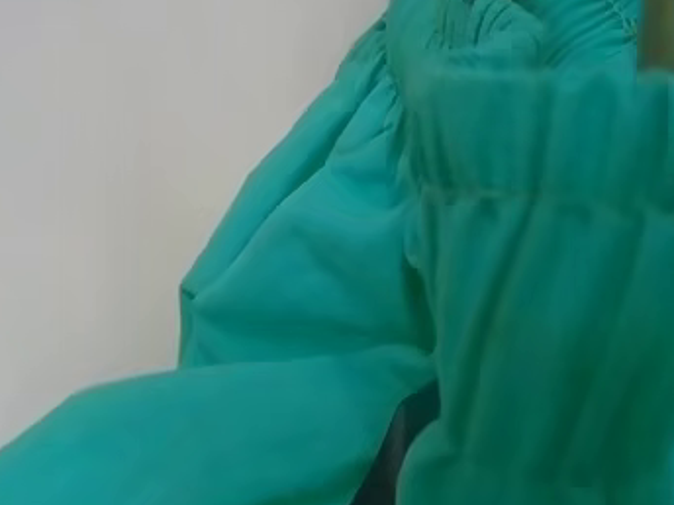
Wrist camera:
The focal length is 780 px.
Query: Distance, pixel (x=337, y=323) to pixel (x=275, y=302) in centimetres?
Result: 1.0 centimetres
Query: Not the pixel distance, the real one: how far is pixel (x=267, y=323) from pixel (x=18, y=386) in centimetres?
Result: 10.3 centimetres
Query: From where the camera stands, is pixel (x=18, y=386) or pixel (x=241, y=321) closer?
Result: pixel (x=241, y=321)
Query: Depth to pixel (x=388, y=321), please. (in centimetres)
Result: 11.1 centimetres
